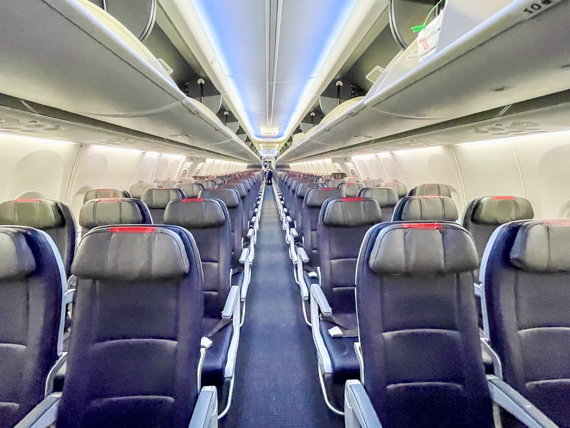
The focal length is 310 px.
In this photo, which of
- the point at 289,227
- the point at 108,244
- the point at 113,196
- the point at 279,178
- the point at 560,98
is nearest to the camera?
the point at 108,244

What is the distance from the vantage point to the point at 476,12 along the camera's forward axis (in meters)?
1.74

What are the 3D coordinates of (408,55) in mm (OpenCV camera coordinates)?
(1203, -1538, 3003)

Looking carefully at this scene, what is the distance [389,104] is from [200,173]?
600 inches

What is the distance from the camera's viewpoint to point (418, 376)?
1570mm

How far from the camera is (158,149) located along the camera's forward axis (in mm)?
7513

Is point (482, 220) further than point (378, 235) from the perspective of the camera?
Yes

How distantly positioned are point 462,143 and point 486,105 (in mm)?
3317

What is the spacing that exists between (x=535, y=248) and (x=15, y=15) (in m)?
2.43

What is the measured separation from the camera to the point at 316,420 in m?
2.16

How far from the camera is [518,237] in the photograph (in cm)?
153

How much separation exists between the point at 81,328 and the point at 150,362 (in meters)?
0.36

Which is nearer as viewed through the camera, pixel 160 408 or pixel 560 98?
pixel 160 408

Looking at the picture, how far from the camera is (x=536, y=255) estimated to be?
59.0 inches

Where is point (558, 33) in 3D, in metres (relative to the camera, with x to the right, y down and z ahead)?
(1.14, -0.75, 1.29)

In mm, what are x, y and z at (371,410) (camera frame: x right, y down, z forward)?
(360, 823, 1287)

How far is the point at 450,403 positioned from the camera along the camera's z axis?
5.10 feet

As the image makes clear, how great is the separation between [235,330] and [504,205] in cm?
257

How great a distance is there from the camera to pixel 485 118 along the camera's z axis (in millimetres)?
3081

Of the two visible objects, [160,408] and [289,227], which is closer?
[160,408]

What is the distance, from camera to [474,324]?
1594 millimetres

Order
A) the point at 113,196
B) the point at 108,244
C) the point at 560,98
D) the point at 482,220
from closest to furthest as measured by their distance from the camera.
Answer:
the point at 108,244 → the point at 560,98 → the point at 482,220 → the point at 113,196

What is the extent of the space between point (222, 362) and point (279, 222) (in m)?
8.31
